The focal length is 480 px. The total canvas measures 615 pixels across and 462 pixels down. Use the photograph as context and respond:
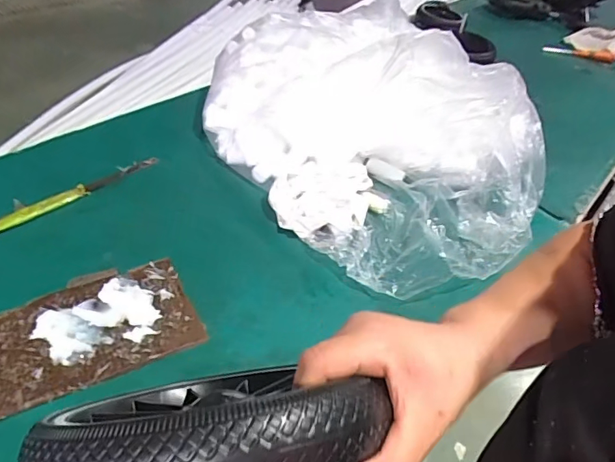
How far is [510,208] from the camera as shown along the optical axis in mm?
787

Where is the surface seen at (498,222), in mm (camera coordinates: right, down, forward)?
(303, -13, 761)

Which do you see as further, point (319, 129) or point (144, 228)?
point (319, 129)

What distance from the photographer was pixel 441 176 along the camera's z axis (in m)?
0.833

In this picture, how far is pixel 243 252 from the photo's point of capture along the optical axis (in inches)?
28.65

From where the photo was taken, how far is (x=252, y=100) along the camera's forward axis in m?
0.846

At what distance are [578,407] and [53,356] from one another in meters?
0.530

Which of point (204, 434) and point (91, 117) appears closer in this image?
point (204, 434)

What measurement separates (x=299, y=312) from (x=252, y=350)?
91 mm

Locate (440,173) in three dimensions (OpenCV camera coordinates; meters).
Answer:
(0.230, -0.100, 0.830)

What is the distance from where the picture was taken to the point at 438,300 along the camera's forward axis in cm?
68.9

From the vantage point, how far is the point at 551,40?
139.9cm

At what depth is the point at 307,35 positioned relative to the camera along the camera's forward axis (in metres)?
0.960

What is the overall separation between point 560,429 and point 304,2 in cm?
185.6

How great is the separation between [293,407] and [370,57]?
68.9 centimetres

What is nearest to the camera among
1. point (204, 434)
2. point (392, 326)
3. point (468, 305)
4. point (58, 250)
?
point (204, 434)

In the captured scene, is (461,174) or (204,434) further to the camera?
(461,174)

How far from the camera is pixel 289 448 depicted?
0.223 m

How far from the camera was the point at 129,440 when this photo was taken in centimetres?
22.0

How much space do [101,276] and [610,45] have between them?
1495mm

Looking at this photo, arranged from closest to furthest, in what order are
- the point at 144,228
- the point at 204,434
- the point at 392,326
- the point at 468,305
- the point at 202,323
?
the point at 204,434, the point at 392,326, the point at 468,305, the point at 202,323, the point at 144,228

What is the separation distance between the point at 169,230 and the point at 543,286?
56.7cm

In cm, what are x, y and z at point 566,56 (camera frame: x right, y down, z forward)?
(72.9, -49.0, 135.0)
